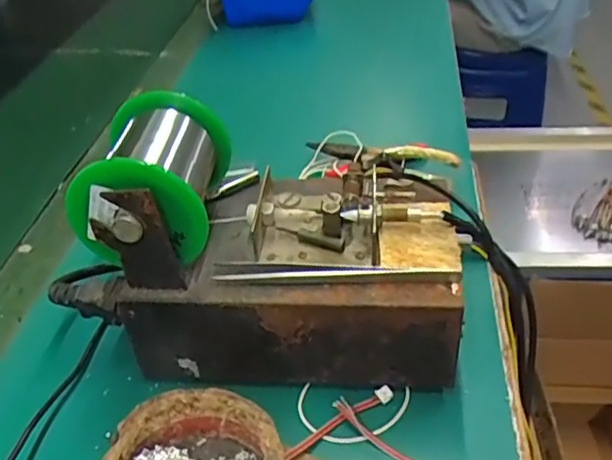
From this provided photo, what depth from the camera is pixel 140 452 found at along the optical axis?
0.303 m

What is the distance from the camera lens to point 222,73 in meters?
0.903

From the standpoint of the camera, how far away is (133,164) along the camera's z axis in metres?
0.289

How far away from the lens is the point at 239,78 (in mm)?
897

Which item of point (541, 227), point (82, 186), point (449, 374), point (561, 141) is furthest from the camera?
point (561, 141)

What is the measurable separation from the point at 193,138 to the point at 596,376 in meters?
0.980

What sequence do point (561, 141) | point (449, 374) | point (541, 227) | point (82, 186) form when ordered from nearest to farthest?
point (82, 186) < point (449, 374) < point (541, 227) < point (561, 141)

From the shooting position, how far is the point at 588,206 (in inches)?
41.70

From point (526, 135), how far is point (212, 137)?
3.301 ft

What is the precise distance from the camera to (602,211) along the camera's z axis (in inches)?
41.48

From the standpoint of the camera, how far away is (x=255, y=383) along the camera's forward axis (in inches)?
13.99

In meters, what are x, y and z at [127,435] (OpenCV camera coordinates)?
(-0.085, 0.097, 0.293)

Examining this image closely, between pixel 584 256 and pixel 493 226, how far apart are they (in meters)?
0.146

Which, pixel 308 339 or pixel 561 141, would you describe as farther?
pixel 561 141

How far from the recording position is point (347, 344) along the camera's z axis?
0.326 metres

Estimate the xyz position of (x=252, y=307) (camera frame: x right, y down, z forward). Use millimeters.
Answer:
(-27, 39, 314)

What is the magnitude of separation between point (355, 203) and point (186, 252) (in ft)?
0.315

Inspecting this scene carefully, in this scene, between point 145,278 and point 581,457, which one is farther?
point 581,457

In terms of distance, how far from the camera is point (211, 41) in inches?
33.89

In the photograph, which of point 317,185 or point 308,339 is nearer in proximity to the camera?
point 308,339

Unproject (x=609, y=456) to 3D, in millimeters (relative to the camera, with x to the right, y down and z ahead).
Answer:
(537, 401, 1093)

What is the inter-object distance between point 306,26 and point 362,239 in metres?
0.540

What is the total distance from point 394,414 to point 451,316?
7.0cm
